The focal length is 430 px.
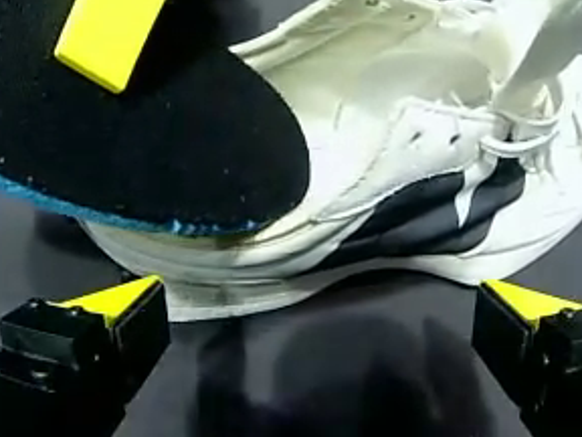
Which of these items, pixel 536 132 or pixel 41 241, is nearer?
pixel 536 132

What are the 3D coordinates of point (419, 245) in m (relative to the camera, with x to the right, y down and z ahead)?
(0.051, 0.012, 0.167)

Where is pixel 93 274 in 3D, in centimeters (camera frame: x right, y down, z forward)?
(-10.3, 3.3, 20.7)

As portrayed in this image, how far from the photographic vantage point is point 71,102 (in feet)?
0.288

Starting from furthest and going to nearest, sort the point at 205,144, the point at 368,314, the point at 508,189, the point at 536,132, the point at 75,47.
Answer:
the point at 368,314 → the point at 508,189 → the point at 536,132 → the point at 205,144 → the point at 75,47

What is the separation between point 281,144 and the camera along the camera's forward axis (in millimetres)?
142

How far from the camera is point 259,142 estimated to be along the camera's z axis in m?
0.133

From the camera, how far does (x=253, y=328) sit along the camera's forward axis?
0.646 ft

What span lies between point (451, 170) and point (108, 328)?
4.72 inches

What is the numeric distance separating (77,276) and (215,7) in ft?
0.668

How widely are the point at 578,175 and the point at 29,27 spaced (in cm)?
22.0

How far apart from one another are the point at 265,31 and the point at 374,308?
0.620 feet

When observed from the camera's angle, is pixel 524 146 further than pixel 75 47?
Yes

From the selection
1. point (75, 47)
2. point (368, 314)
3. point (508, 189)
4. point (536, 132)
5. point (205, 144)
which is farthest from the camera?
point (368, 314)

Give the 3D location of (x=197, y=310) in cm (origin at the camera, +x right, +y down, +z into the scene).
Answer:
(-4.2, 4.2, 18.5)

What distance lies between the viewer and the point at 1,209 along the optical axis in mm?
222

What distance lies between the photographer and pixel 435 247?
17.1 centimetres

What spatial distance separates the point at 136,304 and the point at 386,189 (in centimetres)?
8.6

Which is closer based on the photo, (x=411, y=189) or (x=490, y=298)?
(x=490, y=298)

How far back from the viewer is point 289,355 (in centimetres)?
19.2

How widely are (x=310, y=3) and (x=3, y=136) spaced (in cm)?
25.6

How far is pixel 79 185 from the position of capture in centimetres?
8.2

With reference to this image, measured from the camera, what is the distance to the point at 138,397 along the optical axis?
7.27 inches
